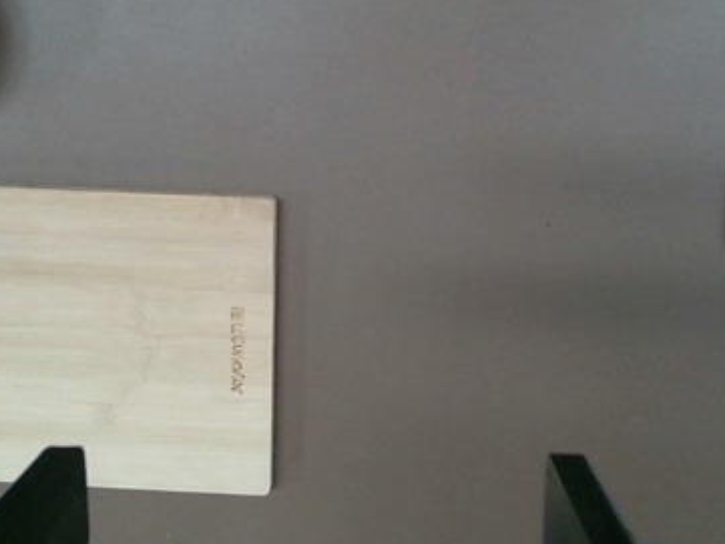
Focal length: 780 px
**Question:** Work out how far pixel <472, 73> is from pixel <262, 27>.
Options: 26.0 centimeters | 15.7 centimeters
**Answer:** 15.7 centimeters

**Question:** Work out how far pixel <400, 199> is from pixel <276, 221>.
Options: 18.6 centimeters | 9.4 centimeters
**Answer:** 9.4 centimeters

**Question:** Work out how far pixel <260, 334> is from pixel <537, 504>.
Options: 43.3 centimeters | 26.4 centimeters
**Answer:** 26.4 centimeters

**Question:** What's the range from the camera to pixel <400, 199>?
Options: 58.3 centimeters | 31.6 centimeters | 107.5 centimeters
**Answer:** 58.3 centimeters

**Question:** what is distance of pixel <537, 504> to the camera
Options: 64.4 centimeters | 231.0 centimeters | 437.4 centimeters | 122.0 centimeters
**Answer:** 64.4 centimeters

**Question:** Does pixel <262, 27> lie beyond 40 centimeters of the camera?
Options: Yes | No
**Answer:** Yes

